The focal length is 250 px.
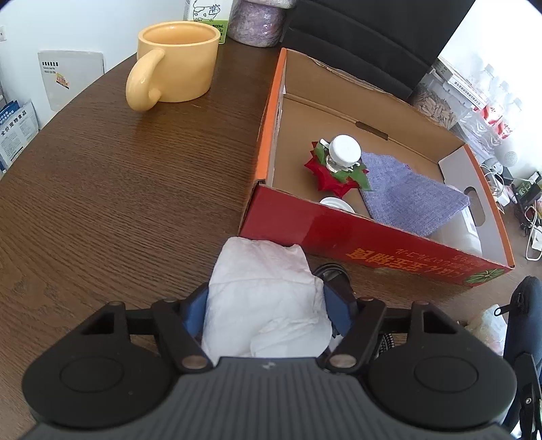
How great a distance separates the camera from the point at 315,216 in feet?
0.509

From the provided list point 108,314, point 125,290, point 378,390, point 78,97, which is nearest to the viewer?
point 378,390

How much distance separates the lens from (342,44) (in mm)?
346

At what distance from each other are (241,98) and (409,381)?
324 millimetres

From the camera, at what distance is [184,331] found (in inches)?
2.97

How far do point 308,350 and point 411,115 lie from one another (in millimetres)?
347

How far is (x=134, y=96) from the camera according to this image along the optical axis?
0.191 meters

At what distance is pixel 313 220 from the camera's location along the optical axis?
15.9 cm

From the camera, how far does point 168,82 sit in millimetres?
228

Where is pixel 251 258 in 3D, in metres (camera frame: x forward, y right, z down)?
(0.148, -0.011, 0.019)

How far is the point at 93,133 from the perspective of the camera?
20.8cm

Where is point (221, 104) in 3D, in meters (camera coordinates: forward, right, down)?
(0.275, -0.058, -0.146)

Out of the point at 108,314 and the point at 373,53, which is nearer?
the point at 108,314

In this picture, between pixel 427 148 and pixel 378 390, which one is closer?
pixel 378 390

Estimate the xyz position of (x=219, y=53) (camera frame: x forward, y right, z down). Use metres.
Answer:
(0.346, -0.084, -0.288)

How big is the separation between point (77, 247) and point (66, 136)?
0.139m

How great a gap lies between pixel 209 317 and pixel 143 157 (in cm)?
16.8

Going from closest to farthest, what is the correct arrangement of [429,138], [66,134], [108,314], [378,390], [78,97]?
1. [378,390]
2. [108,314]
3. [66,134]
4. [78,97]
5. [429,138]

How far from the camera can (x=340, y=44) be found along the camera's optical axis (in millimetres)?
348

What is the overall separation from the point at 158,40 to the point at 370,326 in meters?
0.346

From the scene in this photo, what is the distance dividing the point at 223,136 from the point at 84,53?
785 millimetres

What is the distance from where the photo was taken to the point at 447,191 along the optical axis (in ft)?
0.712
